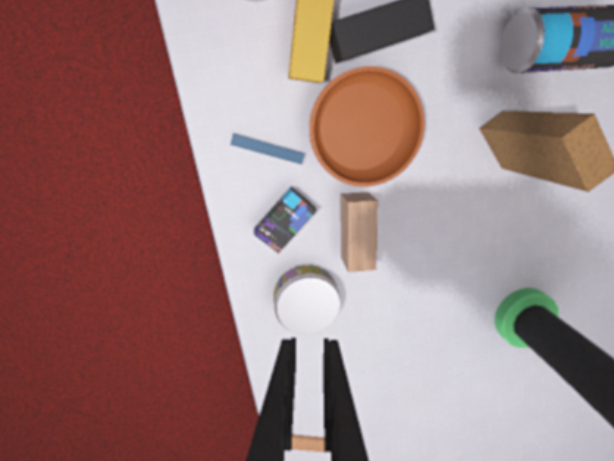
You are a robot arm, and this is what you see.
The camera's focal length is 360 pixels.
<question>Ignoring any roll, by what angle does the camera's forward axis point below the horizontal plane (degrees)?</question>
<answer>69</answer>
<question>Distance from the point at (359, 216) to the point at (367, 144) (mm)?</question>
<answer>87</answer>
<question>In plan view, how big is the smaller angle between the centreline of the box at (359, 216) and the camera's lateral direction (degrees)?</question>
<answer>88</answer>
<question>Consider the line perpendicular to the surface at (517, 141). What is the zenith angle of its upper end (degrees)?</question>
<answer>90</answer>
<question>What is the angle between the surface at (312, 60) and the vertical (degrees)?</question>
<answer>90</answer>
